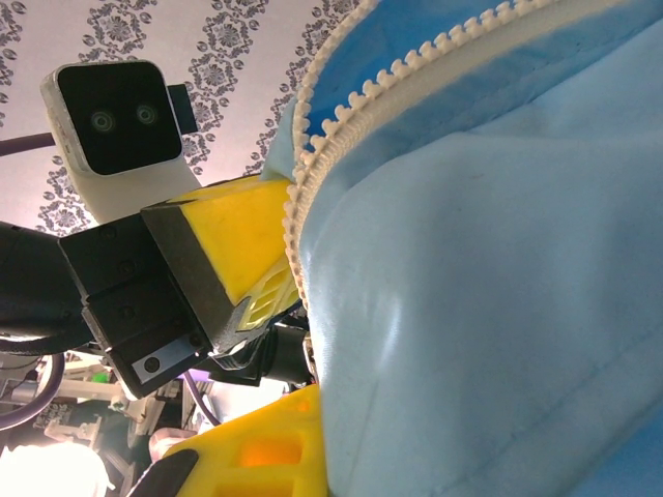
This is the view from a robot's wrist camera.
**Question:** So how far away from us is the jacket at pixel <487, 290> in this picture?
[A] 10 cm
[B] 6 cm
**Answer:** B

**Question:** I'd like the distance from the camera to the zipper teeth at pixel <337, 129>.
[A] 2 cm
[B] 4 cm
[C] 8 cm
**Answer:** C

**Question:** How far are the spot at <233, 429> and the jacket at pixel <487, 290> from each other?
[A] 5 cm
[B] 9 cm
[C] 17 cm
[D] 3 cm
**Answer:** A

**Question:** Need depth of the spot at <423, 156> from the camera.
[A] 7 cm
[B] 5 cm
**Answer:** A

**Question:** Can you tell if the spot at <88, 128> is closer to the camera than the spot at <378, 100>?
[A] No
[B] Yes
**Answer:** A

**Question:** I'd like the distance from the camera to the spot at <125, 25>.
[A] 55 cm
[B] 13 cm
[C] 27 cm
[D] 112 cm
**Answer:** A

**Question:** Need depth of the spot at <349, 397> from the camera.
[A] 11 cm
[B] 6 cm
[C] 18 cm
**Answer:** B

